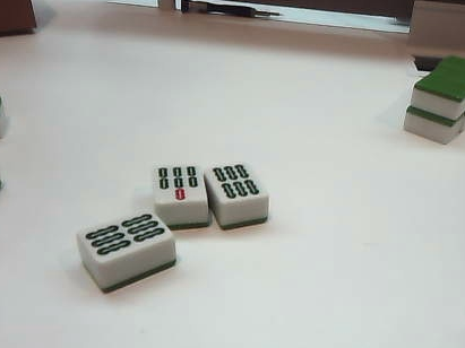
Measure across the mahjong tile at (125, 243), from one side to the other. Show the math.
Actual span: about 3.6 cm
Opposite edges: (116, 219), (138, 278)
Span in the image = sqrt((138 - 116)^2 + (278 - 219)^2) = 63 px
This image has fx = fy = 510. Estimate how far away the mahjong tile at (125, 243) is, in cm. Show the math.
Depth = focal length * actual span / span in the image = 510 * 3.6 / 63 = 29.1 cm
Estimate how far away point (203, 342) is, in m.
0.25
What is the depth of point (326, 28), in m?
0.69
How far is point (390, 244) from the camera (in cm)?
33.2
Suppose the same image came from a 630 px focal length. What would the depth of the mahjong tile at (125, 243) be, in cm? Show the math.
Depth = focal length * actual span / span in the image = 630 * 3.6 / 63 = 36.0 cm
